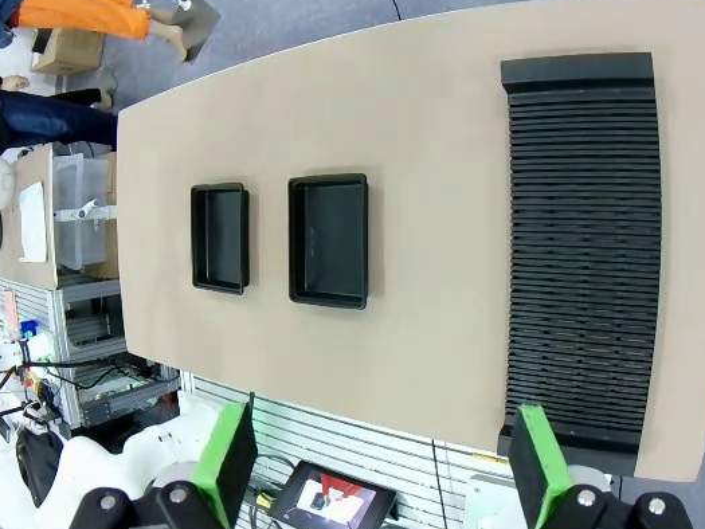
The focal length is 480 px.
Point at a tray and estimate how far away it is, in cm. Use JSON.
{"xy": [326, 203], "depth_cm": 71.6}
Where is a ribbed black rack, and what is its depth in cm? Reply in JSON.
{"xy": [586, 203], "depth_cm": 50.4}
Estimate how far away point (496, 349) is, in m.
0.608
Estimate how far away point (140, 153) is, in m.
0.966
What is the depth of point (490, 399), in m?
0.620
